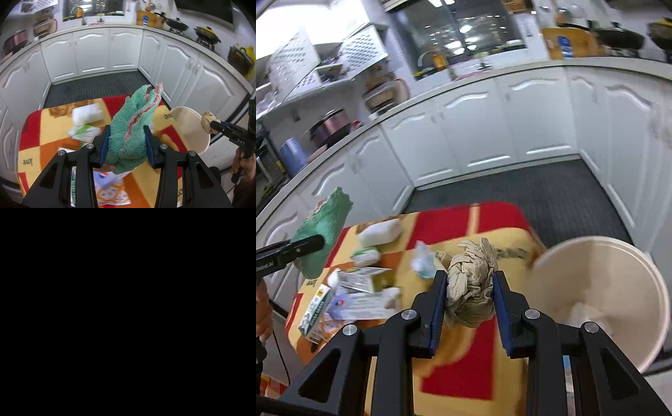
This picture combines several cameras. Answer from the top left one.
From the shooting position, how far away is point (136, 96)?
12.5 centimetres

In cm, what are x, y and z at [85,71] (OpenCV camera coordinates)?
(-58.6, -46.2, 124.8)

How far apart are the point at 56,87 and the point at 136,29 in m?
1.359

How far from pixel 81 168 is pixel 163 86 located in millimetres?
1102

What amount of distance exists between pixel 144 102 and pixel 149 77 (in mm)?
1221

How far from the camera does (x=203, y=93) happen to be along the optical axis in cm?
56.7

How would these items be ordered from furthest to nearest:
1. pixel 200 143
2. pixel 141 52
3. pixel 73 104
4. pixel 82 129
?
pixel 141 52
pixel 200 143
pixel 73 104
pixel 82 129

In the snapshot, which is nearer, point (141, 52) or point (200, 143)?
point (200, 143)

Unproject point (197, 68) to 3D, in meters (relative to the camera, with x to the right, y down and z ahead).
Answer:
(0.527, -0.266, 0.560)

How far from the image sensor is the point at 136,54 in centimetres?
131.5

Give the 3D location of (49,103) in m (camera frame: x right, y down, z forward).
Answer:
(-0.940, -0.010, 0.937)

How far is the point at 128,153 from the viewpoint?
3.23 inches

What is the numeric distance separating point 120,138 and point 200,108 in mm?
784

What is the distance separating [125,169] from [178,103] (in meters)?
0.913

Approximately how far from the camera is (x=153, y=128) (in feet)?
0.933

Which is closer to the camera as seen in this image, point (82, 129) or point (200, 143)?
point (82, 129)

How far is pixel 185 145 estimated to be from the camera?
0.247m

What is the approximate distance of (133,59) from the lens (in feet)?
4.487

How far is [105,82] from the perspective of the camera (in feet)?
4.191

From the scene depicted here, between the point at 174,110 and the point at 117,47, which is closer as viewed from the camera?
the point at 174,110

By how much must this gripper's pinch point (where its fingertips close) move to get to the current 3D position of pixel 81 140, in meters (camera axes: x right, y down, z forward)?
(-0.108, 0.052, 0.080)

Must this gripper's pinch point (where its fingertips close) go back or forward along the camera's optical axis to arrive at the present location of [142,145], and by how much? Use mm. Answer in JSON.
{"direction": "back", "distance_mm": 46}

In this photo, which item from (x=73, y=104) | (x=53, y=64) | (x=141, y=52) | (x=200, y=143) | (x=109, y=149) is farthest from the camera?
(x=141, y=52)

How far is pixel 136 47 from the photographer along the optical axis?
1.236 m

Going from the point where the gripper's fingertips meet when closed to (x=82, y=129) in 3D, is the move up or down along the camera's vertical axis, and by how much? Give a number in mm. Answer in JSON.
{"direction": "down", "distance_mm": 29}

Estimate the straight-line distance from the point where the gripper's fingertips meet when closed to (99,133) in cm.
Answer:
13.2

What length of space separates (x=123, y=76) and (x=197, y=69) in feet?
3.363
